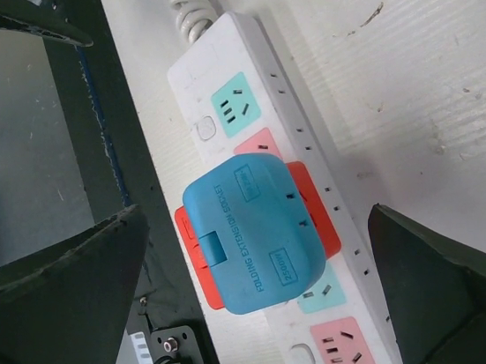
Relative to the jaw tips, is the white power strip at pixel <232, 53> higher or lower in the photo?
higher

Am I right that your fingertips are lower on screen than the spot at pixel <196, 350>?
no

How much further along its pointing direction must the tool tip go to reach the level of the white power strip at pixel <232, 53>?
0.136 m

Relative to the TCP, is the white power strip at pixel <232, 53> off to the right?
no

